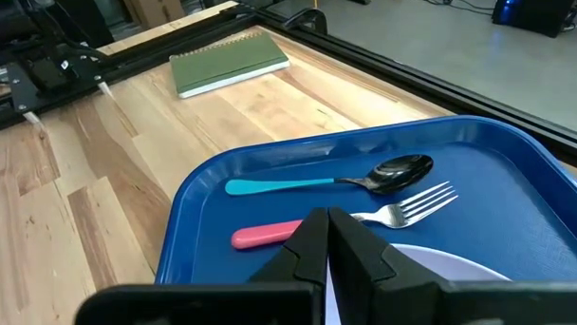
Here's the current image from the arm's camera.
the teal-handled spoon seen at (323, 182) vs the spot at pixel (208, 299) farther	teal-handled spoon seen at (323, 182)
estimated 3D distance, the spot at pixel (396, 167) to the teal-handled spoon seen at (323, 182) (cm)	7.3
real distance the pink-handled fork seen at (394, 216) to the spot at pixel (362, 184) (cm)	4.4
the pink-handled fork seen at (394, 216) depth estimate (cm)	27.0
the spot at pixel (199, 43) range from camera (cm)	58.8
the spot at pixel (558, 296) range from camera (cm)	3.3
